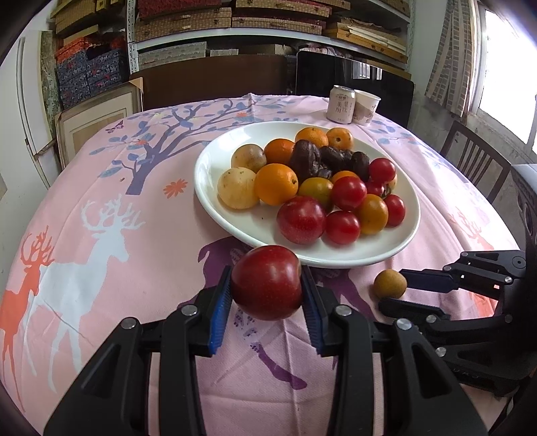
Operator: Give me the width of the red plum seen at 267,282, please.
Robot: Around 0.035 metres.
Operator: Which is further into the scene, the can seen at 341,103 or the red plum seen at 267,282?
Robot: The can.
